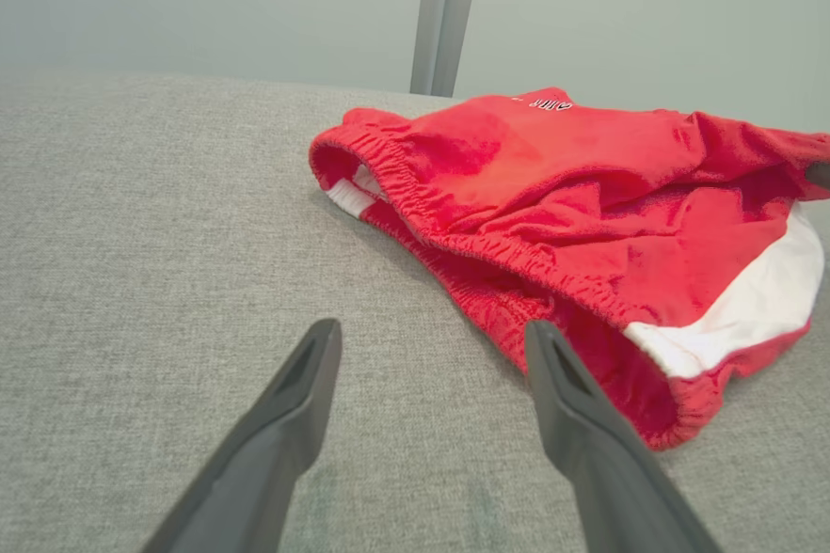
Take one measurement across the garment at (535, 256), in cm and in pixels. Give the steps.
True size ≈ 20.0 cm
Edge pixels: (384, 230), (812, 304)
Size in the image = √((812 − 384)² + (304 − 230)²) = 434 px
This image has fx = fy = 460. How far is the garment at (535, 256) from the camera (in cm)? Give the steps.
Depth = focal length × true size ÷ size in the image = 460 × 20.0 ÷ 434 = 21.2 cm
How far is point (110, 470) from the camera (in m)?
0.128
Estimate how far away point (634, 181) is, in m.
0.225
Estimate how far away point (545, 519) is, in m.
0.140
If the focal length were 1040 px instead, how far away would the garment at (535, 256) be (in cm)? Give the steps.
Depth = focal length × true size ÷ size in the image = 1040 × 20.0 ÷ 434 = 47.9 cm
